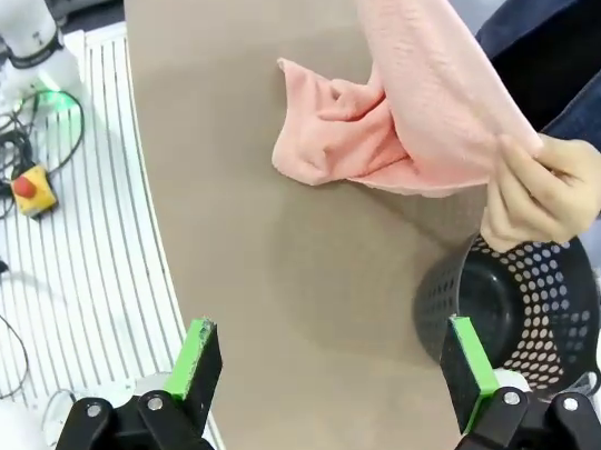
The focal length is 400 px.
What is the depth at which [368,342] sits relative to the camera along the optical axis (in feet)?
1.919

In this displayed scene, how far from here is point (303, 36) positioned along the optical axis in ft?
2.411

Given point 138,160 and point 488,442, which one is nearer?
point 488,442

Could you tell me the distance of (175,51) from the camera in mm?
692

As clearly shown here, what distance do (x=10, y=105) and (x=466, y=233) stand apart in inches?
39.06

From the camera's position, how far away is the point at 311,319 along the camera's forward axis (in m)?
0.585

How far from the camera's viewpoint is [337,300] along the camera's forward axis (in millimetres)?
598

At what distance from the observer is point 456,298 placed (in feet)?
1.410

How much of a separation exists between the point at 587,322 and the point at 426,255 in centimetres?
28.2

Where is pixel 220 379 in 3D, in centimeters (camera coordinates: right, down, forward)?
(-11.6, 22.2, 54.4)

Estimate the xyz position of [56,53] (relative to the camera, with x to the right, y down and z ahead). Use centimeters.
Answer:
(-53.2, -36.8, 70.4)

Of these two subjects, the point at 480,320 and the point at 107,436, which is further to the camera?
the point at 480,320

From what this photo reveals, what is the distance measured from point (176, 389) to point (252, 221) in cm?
51.6

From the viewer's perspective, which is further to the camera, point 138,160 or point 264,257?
point 138,160

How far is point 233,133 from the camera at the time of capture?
655 mm

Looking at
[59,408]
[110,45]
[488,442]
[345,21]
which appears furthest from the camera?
[110,45]

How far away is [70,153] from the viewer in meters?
0.761

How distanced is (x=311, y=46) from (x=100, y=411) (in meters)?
0.755

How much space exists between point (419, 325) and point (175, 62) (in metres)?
0.624

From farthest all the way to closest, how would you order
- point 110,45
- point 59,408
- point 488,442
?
point 110,45
point 59,408
point 488,442

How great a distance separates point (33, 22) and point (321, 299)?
75.8 centimetres

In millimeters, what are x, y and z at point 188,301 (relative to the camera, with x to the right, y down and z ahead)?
(-165, 113, 570)

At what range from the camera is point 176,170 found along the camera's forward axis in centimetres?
62.6
